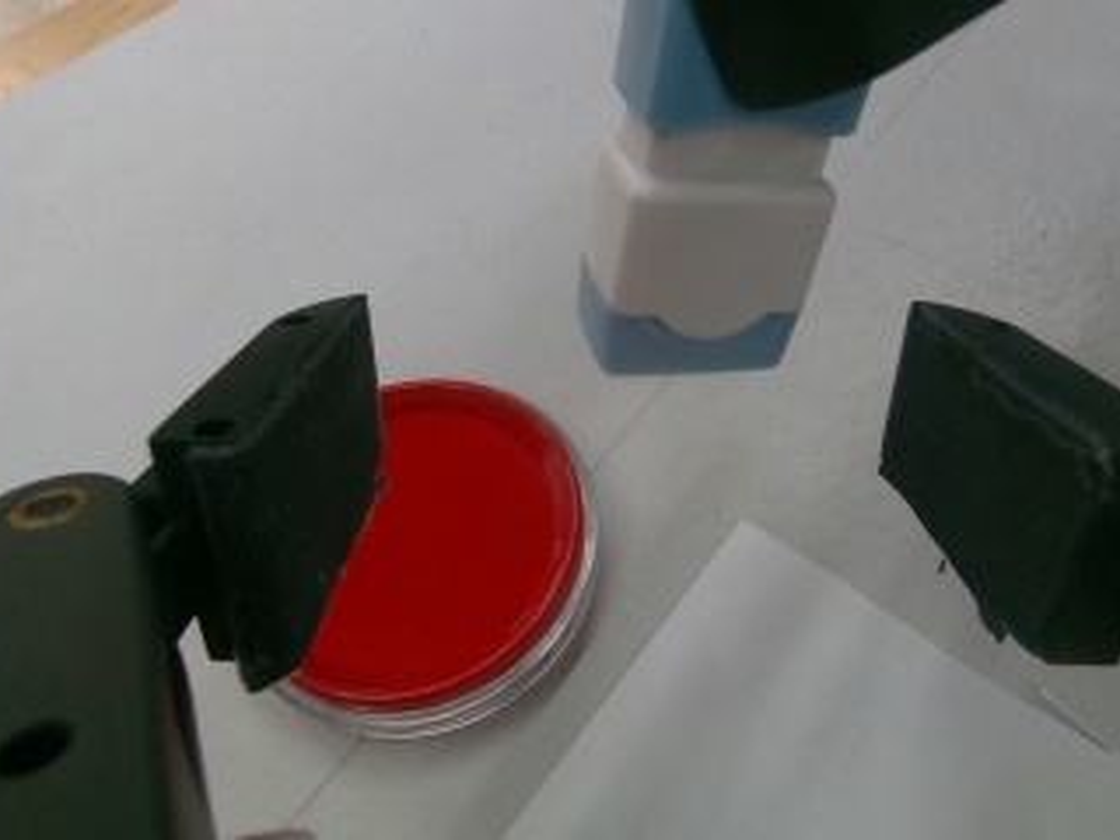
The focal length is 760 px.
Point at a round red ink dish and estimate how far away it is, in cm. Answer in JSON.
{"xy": [456, 540], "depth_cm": 16.1}
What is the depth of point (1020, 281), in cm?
20.4
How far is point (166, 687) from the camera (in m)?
0.056
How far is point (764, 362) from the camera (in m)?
0.094
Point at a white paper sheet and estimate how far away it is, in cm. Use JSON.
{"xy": [820, 719], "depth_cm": 14.7}
